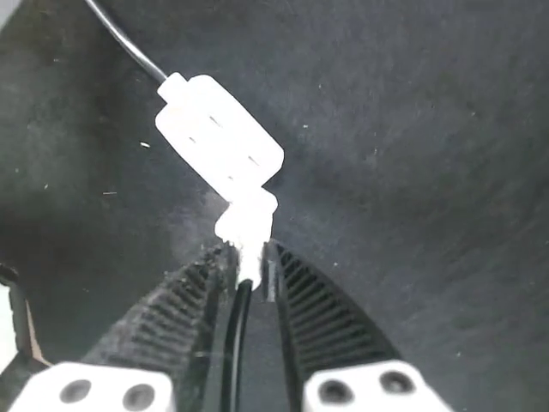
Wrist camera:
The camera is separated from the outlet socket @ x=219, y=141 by 6.0 inches.
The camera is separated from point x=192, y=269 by 4.4 inches.
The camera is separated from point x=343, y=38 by 6.0 inches.
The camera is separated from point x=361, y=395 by 2.9 inches.
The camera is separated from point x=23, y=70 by 6.4 inches.
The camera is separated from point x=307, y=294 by 4.1 inches.
